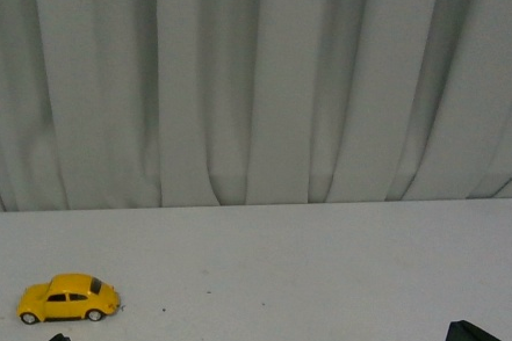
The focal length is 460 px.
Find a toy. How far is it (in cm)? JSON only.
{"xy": [74, 295], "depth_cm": 44.4}
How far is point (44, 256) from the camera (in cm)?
61.3
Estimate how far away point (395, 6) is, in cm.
52.7
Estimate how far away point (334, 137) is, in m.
0.631
